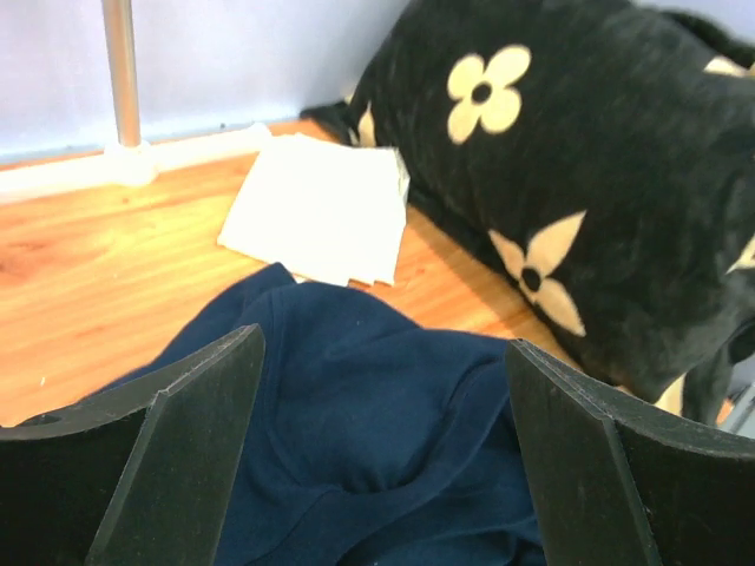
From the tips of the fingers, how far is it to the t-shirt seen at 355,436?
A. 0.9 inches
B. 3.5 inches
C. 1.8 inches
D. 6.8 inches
B

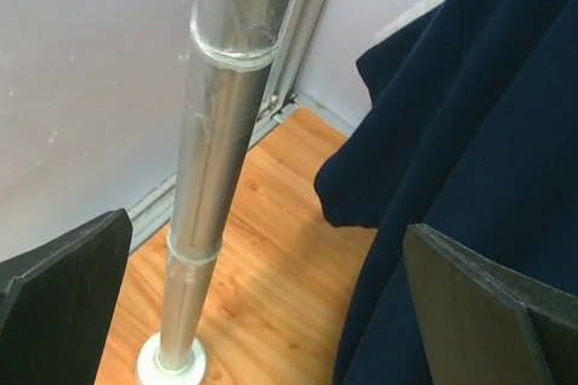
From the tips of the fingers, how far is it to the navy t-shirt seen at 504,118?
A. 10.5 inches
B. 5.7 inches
B

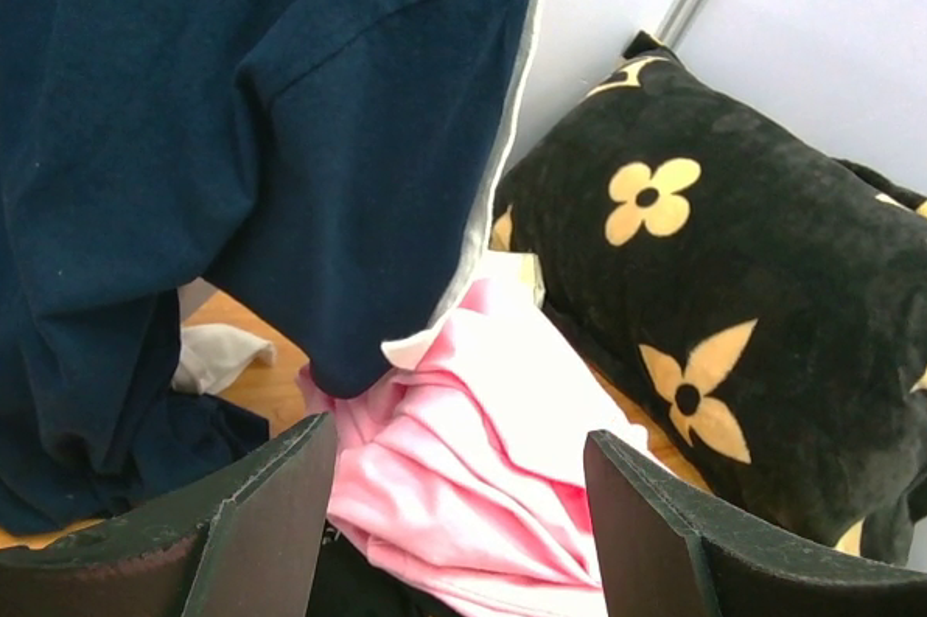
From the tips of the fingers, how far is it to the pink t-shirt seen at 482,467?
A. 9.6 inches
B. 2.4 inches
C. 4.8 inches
C

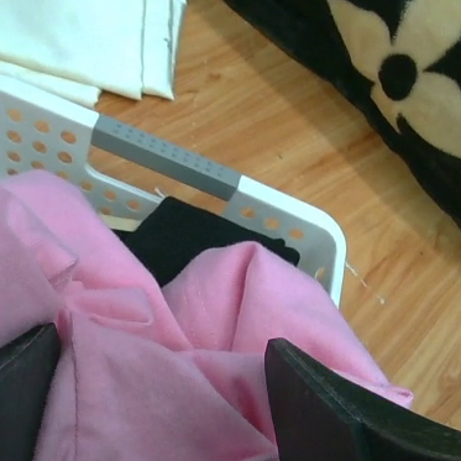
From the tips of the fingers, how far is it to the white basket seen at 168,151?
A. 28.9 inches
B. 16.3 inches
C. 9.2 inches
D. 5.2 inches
D

